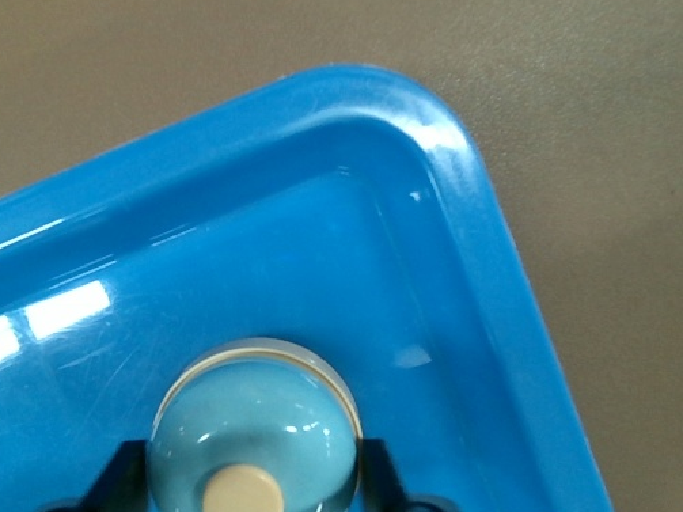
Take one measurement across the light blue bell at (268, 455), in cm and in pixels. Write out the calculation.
Real span ~ 5.7 cm
Edges: (147, 455), (359, 455)
Span in pixels = 359 - 147 = 212 px
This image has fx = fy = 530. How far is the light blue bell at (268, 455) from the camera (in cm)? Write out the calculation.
Depth = focal length * real span / span in pixels = 530 * 5.7 / 212 = 14.2 cm
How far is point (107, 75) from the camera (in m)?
0.17
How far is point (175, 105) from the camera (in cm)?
16.6
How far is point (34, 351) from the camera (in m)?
0.17
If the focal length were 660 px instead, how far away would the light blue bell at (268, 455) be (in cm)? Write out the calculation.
Depth = focal length * real span / span in pixels = 660 * 5.7 / 212 = 17.7 cm
